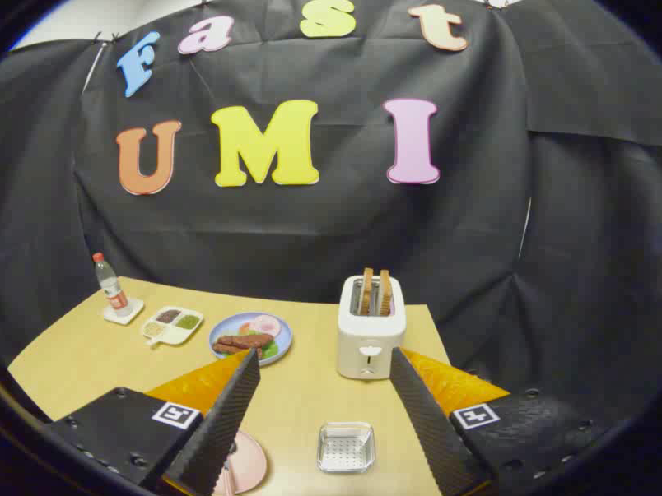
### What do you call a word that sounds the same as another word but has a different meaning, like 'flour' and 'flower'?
It is called a homophone.

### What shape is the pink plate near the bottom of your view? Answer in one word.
Round

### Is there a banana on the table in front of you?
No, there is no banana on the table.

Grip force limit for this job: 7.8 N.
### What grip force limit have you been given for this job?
The grip force limit is 7.8 N.

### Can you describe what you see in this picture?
A light wooden table holds a toaster with bread in it, a plate of food, a divided sauce dish, a bottle and a small clear container, in front of a black curtain with colourful letters.

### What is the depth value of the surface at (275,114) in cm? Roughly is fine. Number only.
75

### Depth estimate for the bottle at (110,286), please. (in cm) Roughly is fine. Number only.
56

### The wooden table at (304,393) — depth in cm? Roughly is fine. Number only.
41

